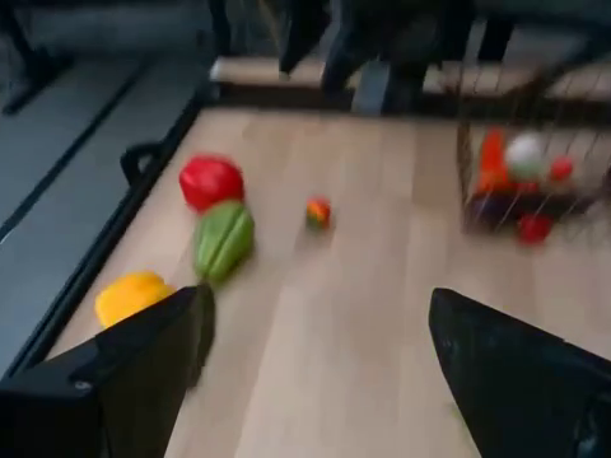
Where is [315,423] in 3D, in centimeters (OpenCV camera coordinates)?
(0.9, 18.5, 39.0)

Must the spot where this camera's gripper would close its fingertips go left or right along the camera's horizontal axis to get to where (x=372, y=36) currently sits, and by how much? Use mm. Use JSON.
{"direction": "right", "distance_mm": 48}

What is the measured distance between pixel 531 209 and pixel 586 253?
0.082 m

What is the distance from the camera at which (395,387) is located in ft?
1.340

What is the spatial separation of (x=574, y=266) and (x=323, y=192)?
1.050 feet

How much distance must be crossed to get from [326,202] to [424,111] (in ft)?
0.937

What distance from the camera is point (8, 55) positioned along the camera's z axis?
3011mm

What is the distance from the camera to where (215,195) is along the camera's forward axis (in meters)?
0.537

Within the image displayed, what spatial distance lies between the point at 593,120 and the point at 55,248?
184.5cm

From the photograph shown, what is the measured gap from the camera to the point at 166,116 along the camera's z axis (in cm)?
230.6

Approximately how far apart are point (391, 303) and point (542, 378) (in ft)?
1.346

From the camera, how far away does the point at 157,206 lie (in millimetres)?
600

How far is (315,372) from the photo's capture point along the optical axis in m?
0.423

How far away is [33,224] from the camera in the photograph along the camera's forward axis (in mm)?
1795

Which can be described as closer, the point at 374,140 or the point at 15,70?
the point at 374,140

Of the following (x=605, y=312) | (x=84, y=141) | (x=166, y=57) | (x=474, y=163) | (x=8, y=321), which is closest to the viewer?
(x=605, y=312)

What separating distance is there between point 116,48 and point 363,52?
324.2 cm

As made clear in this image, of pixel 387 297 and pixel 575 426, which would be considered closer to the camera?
pixel 575 426

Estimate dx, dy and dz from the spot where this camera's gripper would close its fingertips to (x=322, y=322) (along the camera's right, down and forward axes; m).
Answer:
(0.014, 0.084, 0.350)

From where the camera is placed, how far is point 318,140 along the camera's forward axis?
26.82 inches

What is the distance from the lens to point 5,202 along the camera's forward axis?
1903 millimetres

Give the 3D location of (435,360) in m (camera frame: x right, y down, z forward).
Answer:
(0.132, 0.134, 0.424)

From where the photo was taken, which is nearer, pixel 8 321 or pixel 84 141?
pixel 8 321

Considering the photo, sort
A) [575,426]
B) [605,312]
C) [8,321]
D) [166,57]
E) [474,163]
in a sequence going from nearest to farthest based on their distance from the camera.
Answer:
[575,426]
[605,312]
[474,163]
[8,321]
[166,57]

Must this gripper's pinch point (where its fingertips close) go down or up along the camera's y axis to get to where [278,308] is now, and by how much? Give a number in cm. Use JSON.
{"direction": "down", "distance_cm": 7.2}

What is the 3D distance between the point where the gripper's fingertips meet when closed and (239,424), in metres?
0.335

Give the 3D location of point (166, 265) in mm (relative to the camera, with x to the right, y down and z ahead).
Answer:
(-182, 47, 525)
